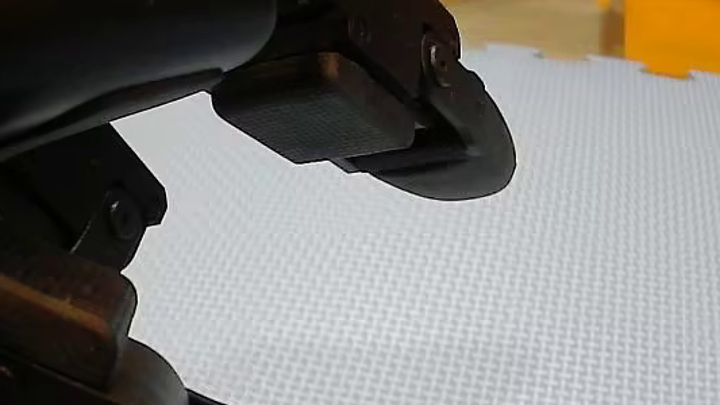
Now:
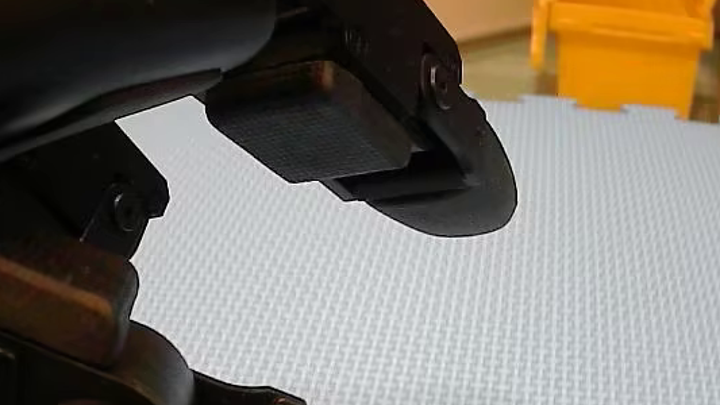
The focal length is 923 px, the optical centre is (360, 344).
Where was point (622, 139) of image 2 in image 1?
[680, 102]
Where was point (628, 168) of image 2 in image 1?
[686, 134]
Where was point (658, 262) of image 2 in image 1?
[710, 240]
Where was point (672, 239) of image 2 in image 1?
out of view
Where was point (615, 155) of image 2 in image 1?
[673, 120]
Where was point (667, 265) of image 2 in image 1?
out of view
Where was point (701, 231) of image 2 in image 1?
out of view
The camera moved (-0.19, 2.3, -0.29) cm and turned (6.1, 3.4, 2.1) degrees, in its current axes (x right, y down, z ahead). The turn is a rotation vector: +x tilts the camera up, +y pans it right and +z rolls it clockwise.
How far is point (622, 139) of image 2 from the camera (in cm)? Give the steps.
In image 1: (680, 102)
Lens distortion: too large to triangulate
Depth ≈ 43.0 cm
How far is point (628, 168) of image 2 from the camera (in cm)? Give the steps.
In image 1: (686, 134)
Lens distortion: too large to triangulate
Depth ≈ 40.5 cm
